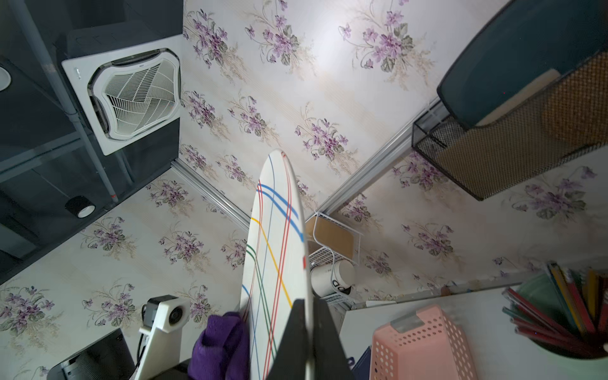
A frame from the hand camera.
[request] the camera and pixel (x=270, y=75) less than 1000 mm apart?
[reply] yes
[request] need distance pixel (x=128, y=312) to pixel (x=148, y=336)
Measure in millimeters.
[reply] roughly 546 mm
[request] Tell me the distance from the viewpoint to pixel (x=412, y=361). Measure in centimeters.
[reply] roughly 52.1 cm
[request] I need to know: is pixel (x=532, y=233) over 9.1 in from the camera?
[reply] yes
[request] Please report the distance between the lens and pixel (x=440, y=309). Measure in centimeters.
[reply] roughly 45.9 cm
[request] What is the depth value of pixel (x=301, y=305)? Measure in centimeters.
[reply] roughly 8.7 cm
